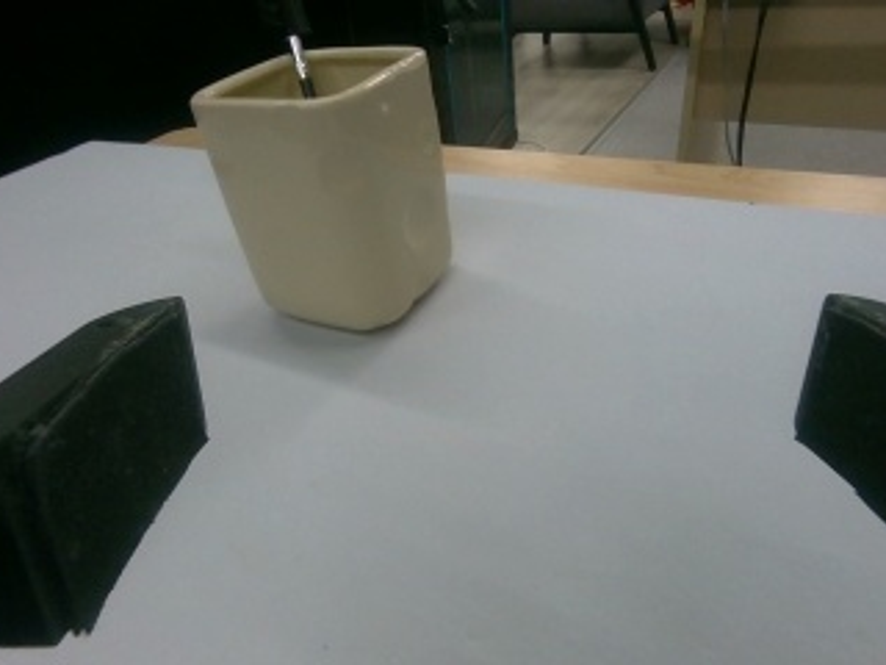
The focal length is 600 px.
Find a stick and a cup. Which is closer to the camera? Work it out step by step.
Stick: at (300, 65), depth ≈ 27.9 cm
Cup: at (330, 181), depth ≈ 22.9 cm
Depths: 22.9 < 27.9
Answer: cup
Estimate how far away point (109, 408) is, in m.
0.069
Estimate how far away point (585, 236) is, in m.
0.333
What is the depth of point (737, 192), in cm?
39.9
